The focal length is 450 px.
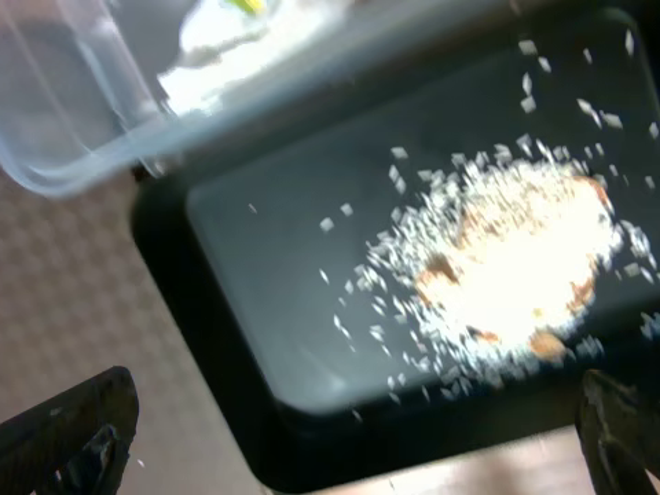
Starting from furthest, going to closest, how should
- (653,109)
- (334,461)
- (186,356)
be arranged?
(186,356) > (334,461) > (653,109)

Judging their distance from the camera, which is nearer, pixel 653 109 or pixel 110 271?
pixel 653 109

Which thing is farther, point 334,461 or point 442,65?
point 334,461

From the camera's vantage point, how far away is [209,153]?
0.234 m

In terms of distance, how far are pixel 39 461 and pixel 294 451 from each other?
0.225m

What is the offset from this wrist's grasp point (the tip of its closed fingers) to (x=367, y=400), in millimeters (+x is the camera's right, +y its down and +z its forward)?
(19, 58, 174)

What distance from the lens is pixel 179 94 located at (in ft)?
0.703

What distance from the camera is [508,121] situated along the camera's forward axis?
21.9 centimetres

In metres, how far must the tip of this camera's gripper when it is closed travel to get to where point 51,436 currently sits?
0.054

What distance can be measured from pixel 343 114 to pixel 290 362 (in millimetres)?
147

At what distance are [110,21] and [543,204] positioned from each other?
0.245m

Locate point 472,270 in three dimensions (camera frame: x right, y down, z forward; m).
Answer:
(0.076, 0.012, 0.234)

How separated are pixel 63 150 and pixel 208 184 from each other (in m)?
0.086

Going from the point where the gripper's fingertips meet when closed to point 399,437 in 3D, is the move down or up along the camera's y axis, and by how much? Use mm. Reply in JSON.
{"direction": "down", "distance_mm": 75}

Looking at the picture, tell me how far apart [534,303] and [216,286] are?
179mm

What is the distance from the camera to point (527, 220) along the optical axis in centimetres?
22.3

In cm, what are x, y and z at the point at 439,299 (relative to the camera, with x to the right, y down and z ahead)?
(6.1, 2.8, 24.4)

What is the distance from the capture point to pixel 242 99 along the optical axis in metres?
0.215

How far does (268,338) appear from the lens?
27.1 centimetres

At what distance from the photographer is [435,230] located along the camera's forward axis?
0.777ft

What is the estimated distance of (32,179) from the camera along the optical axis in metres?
0.158

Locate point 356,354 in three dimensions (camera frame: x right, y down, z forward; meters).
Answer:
(0.016, 0.063, 0.263)

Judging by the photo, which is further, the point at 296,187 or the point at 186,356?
the point at 186,356

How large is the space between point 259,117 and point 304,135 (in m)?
0.029

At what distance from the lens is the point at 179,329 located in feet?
0.761

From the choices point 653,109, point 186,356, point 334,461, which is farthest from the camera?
point 186,356

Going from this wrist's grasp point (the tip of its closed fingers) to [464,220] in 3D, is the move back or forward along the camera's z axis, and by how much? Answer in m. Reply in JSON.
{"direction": "forward", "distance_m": 0.136}
